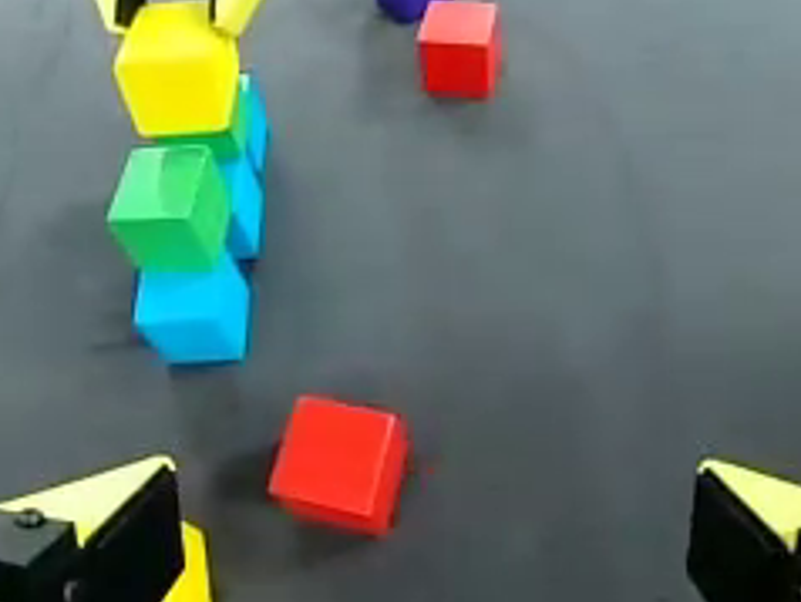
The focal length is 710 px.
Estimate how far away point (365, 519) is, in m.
0.18
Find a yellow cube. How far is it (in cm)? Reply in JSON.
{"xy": [180, 65], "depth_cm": 19.6}
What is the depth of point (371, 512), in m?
0.18
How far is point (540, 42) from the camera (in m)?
0.33
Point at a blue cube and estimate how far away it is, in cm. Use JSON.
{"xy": [193, 314], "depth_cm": 21.9}
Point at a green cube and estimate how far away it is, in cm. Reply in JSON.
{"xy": [173, 196], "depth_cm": 21.1}
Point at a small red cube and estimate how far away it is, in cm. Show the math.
Position in the image: (344, 452)
Endpoints: (281, 450), (399, 478)
Span in the image = √((399 − 281)² + (478 − 450)²) = 121 px
Physical span ≈ 3.4 cm
Depth = focal length × physical span / span in the image = 710 × 3.4 / 121 = 20.0 cm
